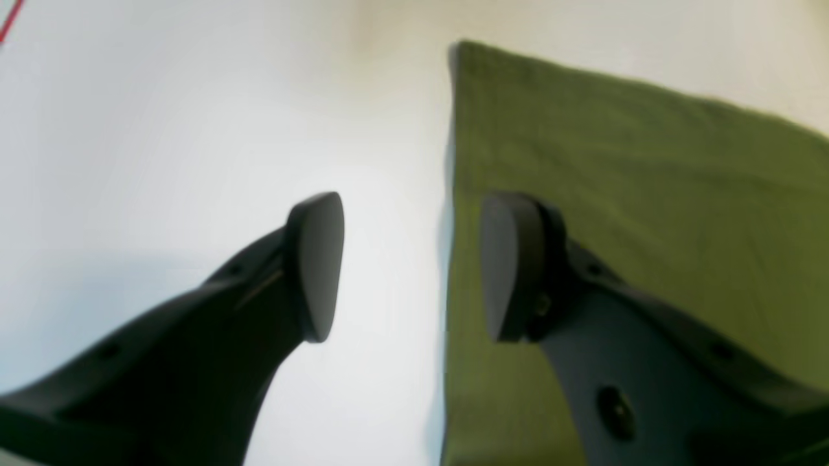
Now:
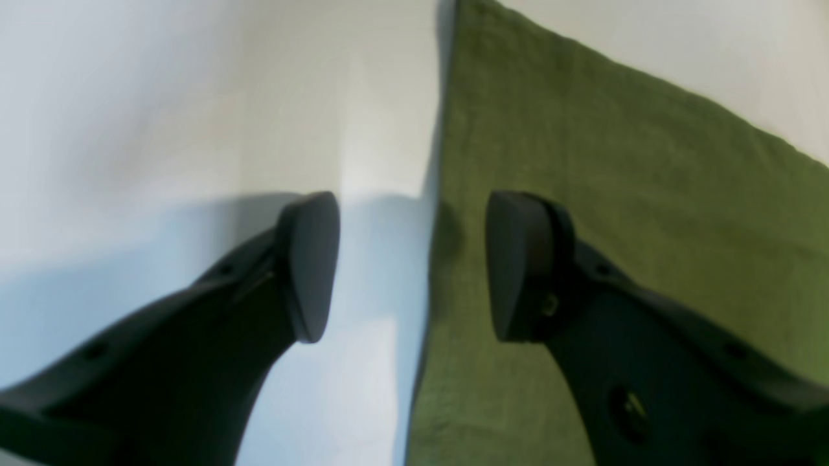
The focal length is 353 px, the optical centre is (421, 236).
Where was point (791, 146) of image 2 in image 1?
[733, 111]
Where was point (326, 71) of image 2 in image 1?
[386, 91]
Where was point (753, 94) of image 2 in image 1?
[687, 77]
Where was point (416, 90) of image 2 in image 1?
[437, 97]
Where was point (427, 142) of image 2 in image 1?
[445, 124]
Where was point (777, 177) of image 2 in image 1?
[720, 133]
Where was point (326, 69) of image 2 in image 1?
[386, 91]
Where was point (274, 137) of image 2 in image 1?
[361, 127]
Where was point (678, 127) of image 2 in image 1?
[623, 104]
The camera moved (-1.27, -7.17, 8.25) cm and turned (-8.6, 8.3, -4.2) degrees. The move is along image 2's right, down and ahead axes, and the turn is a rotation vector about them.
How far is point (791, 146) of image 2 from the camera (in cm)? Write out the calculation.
Same point in image 1: (733, 111)
Lens distortion: too large to triangulate
Estimated depth ≈ 21.5 cm
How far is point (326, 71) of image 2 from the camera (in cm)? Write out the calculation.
Same point in image 1: (386, 91)
Lens distortion: small
With the camera's turn undone = (386, 91) rotated by (8.6, -8.3, 4.2) degrees = (342, 15)
Parallax in y = 15 − 71 = -56 px
Pixels from centre = 15 − 236 = -221 px
Depth = (focal length × move down − pixels from centre × move ahead) ÷ parallax = (353 × (-7.17) − (-221) × 8.25) ÷ (-56) = (-2531.01 − (-1823.25)) ÷ (-56) = -707.76 ÷ (-56) = 12.6 cm
